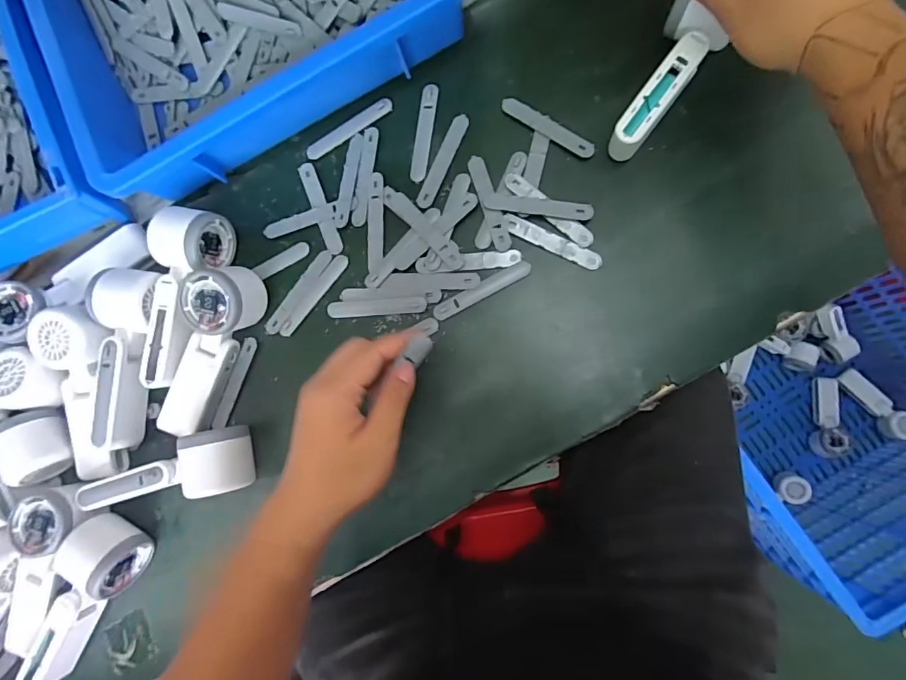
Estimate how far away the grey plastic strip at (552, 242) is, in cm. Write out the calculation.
Endpoints: (504, 220), (601, 265)
True size ≈ 9.6 cm
Apparent size = √((601 - 504)² + (265 - 220)²) = 107 px
Focal length ≈ 460 px
Distance from the camera = focal length × true size / apparent size = 460 × 9.6 / 107 = 41.3 cm
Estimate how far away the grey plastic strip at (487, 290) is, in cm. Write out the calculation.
Endpoints: (433, 316), (530, 264)
True size ≈ 9.9 cm
Apparent size = √((530 - 433)² + (316 - 264)²) = 110 px
Distance from the camera = focal length × true size / apparent size = 460 × 9.9 / 110 = 41.4 cm
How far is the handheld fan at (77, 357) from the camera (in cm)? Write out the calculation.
Endpoints: (56, 307), (119, 473)
True size ≈ 16.9 cm
Apparent size = √((119 - 56)² + (473 - 307)²) = 178 px
Distance from the camera = focal length × true size / apparent size = 460 × 16.9 / 178 = 43.7 cm
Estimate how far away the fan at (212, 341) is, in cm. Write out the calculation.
Endpoints: (228, 266), (200, 430)
True size ≈ 15.5 cm
Apparent size = √((228 - 200)² + (430 - 266)²) = 166 px
Distance from the camera = focal length × true size / apparent size = 460 × 15.5 / 166 = 43.0 cm
